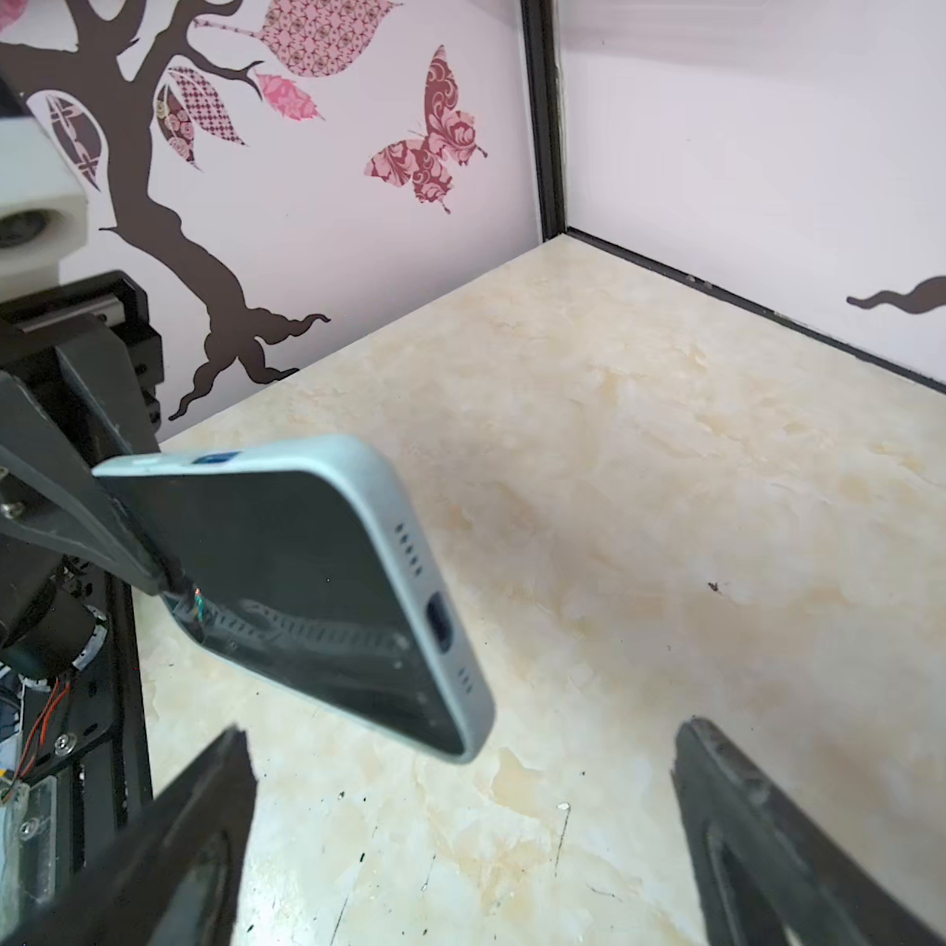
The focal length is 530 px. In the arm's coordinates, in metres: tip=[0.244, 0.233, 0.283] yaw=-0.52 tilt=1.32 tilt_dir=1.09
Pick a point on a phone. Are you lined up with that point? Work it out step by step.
Phone: pixel (308, 593)
Going straight down, the gripper lands at: (469, 781)
Gap right in the image ≈ -0.032 m
Gap up in the image ≈ 0.029 m
Image right, in the arm's axes = (cos(yaw), sin(yaw)) = (cos(-0.52), sin(-0.52)) = (0.868, -0.497)
Image up, in the arm's axes = (-sin(yaw), cos(yaw)) = (0.497, 0.868)
Move = gap right × image right + gap up × image up = -0.032 × (0.868, -0.497) + 0.029 × (0.497, 0.868) = (-0.013, 0.041) m
New position = tip + move = (0.244, 0.233) + (-0.013, 0.041) = (0.231, 0.274) m
Length of the move = √((-0.013)² + 0.041²) = 0.043 m
Lined up (within 0.02 m)? 0.043 ≥ 0.02, so no
